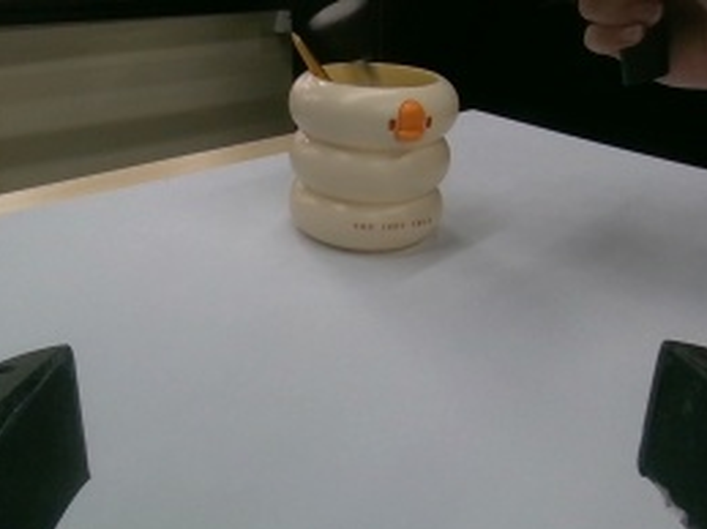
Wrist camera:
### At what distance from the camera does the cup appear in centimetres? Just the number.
34.1

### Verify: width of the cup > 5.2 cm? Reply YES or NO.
YES

